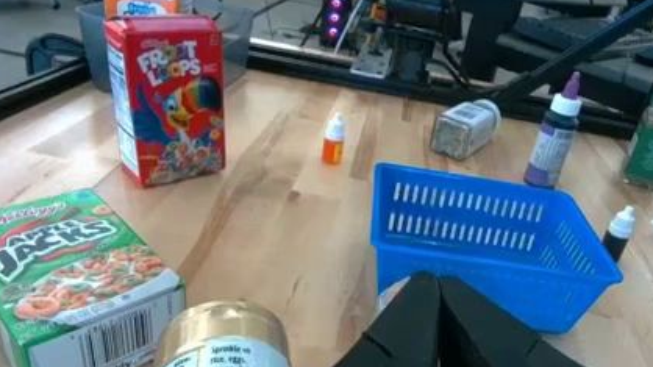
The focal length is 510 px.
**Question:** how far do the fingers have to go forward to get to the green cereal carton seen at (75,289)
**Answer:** 12.9 centimetres

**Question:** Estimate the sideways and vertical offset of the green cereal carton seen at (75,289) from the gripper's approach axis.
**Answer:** left 17.1 centimetres / down 7.2 centimetres

